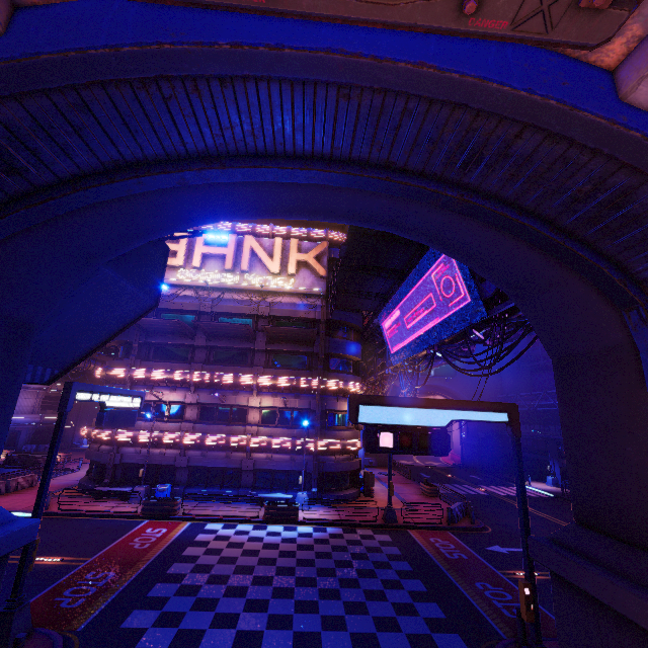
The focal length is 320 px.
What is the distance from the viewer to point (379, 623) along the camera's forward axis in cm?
1114

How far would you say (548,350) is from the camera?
8.64 metres

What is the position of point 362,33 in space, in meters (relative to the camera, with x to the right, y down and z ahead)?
(0.53, -3.91, 4.37)

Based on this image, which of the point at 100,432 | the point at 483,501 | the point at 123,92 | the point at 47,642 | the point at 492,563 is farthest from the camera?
the point at 483,501

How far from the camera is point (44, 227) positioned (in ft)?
22.1

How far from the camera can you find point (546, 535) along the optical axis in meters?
21.1

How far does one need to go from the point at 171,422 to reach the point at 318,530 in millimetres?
13903

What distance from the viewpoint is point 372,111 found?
17.3 ft

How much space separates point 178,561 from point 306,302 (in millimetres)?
19463

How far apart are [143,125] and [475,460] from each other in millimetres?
53994

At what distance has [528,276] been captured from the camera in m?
8.11

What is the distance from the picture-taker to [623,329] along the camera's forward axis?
21.7 feet

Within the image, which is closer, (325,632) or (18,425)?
(325,632)

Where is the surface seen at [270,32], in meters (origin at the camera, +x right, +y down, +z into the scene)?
(-0.70, -3.83, 4.27)

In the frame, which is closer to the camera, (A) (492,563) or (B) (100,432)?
(A) (492,563)

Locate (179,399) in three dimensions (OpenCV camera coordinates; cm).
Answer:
(-1159, 606, 2602)

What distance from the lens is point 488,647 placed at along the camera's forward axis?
1022 cm

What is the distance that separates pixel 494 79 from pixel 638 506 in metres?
7.95

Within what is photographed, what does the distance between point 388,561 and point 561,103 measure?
1872cm

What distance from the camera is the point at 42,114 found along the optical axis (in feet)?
15.7

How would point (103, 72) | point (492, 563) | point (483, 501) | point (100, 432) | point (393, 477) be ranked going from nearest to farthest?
point (103, 72), point (492, 563), point (100, 432), point (483, 501), point (393, 477)

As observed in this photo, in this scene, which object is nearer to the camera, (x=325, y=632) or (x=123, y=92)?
(x=123, y=92)

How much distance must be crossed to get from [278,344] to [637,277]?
78.4 ft
